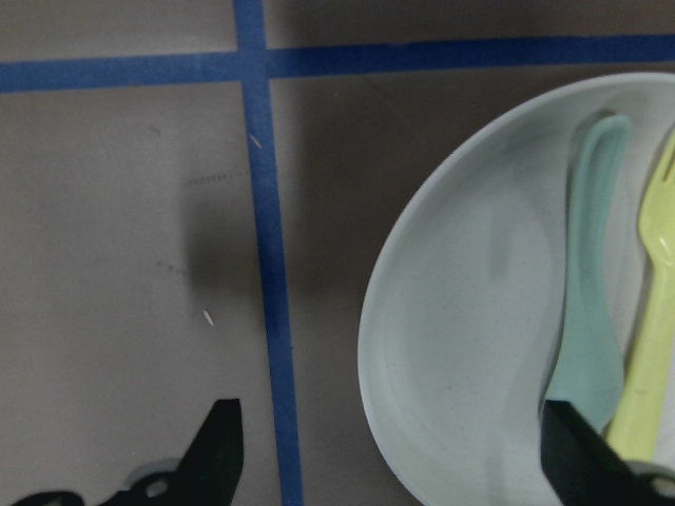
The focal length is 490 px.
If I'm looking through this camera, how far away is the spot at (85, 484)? 8.6 in.
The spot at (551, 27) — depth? 7.2 in.
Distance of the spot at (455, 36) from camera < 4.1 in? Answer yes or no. No.
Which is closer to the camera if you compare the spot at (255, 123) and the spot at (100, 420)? The spot at (255, 123).
